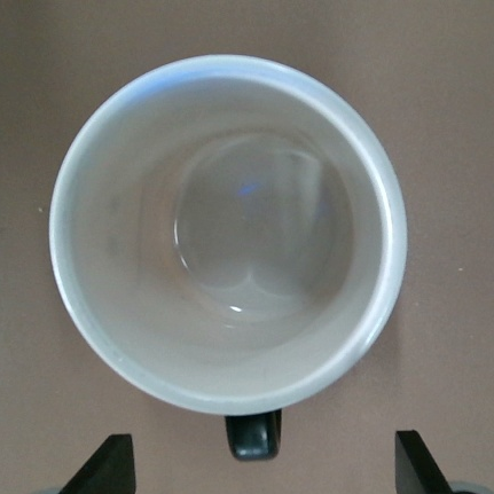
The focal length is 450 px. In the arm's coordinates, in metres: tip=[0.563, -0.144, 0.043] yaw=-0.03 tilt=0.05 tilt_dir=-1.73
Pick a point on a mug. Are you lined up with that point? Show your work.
Mug: pixel (226, 235)
Spot straight below the gripper: (265, 438)
Gap right in the picture ≈ -0.019 m
Gap up in the picture ≈ 0.071 m
Picture right, in the arm's axes = (cos(yaw), sin(yaw)) = (cos(-0.03), sin(-0.03)) = (1.000, -0.030)
Picture up, in the arm's axes = (-sin(yaw), cos(yaw)) = (0.030, 1.000)
Move = gap right · picture right + gap up · picture up = -0.019 · (1.000, -0.030) + 0.071 · (0.030, 1.000) = (-0.017, 0.072) m
Target = tip + move = (0.563, -0.144) + (-0.017, 0.072) = (0.546, -0.072) m
Distance to move = √((-0.017)² + 0.072²) = 0.074 m
Lined up (within 0.02 m)? 0.074 ≥ 0.02, so no
